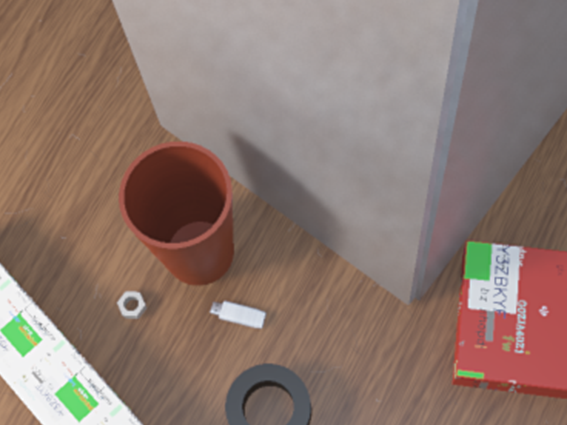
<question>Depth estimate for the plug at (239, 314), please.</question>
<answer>74.4 cm.</answer>
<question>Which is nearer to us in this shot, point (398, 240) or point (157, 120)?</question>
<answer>Point (398, 240).</answer>
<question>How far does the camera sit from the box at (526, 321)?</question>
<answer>71.1 cm.</answer>
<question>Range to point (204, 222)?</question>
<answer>76.9 cm.</answer>
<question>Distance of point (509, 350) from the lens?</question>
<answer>70.5 cm.</answer>
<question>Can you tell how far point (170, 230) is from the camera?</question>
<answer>75.7 cm.</answer>
